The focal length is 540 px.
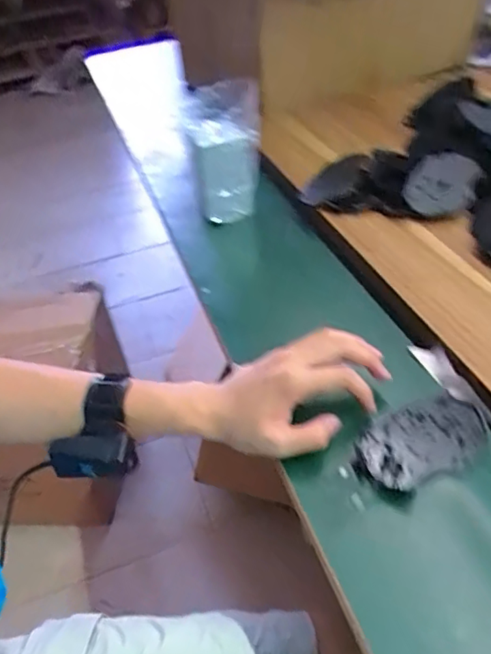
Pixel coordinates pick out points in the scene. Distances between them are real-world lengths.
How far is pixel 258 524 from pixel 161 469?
286 millimetres

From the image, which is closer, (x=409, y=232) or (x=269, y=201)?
(x=409, y=232)

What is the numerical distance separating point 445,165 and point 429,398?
315 mm

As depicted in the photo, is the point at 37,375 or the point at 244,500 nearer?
the point at 37,375

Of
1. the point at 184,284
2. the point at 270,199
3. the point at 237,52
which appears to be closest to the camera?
the point at 270,199

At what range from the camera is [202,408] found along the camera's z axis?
45.7cm

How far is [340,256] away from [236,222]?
0.560 ft

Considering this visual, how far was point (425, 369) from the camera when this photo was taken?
50.3 cm

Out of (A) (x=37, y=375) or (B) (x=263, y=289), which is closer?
(A) (x=37, y=375)

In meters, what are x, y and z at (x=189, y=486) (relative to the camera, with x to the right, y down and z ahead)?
(-0.129, 0.366, 1.245)

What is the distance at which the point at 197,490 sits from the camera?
1233 millimetres

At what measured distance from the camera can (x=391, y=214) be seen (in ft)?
2.13

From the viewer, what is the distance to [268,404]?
433mm

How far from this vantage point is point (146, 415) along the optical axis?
1.544ft

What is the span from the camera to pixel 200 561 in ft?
3.74

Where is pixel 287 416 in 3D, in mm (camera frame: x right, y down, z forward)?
(35, 74, 447)

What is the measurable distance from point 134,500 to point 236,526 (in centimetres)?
26.2

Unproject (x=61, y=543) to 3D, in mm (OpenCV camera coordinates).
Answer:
(-406, 477, 1191)

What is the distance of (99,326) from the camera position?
1.14 m

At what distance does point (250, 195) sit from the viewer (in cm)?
72.5

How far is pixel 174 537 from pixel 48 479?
304mm

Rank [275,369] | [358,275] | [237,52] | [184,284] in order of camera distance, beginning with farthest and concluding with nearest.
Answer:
[184,284]
[237,52]
[358,275]
[275,369]

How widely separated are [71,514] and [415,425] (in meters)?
0.95
